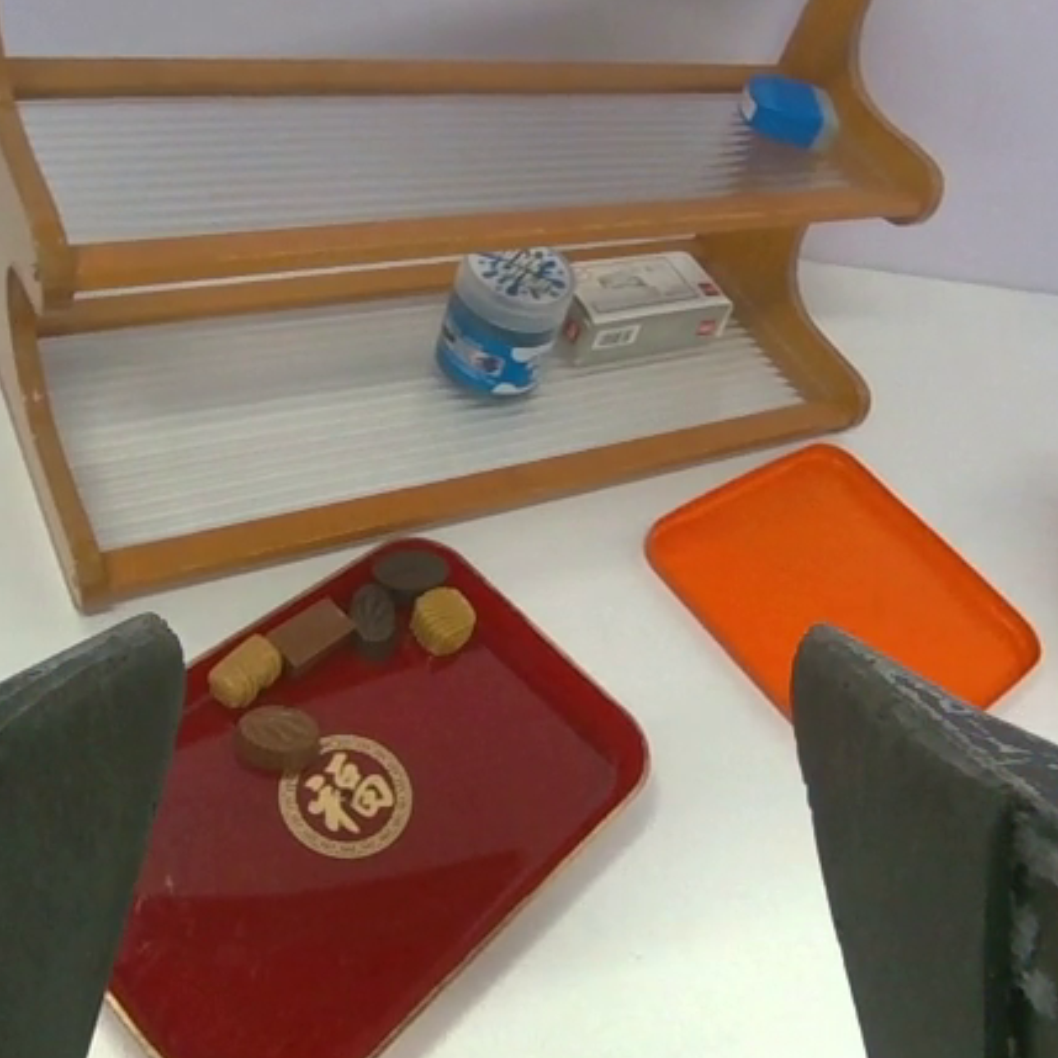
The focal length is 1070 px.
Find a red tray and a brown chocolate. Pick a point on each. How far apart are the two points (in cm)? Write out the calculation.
Red tray: at (299, 938), depth ≈ 40.5 cm
Brown chocolate: at (277, 731), depth ≈ 44.5 cm
Difference in the image plane ≈ 7.3 cm
Depth difference = 44.5 − 40.5 = 4.0 cm
Straight-line distance = √(difference in the image plane² + depth difference²) = √(7.3² + 4.0²) = 8.3 cm
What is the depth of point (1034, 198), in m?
0.841
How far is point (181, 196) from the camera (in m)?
0.438
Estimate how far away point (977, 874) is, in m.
0.088
